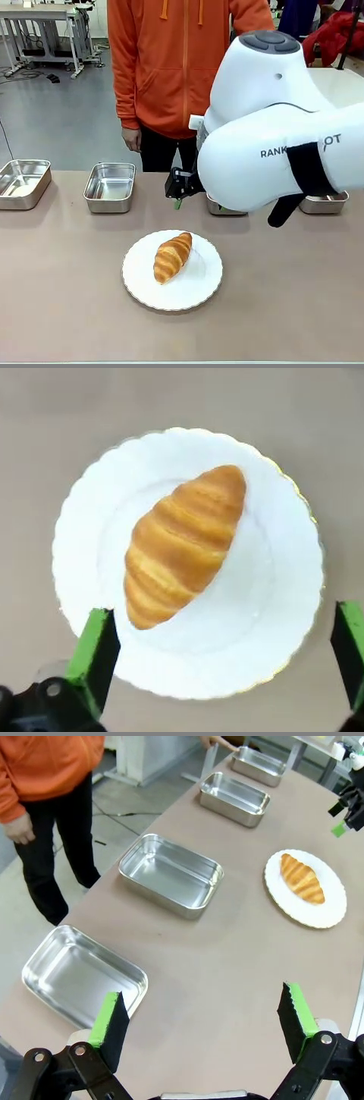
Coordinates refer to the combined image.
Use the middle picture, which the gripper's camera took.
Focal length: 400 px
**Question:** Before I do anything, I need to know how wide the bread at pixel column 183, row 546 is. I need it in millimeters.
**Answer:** 65 mm.

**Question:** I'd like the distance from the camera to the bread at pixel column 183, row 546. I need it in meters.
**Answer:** 0.265 m.

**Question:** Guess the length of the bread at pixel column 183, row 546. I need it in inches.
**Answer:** 4.8 in.

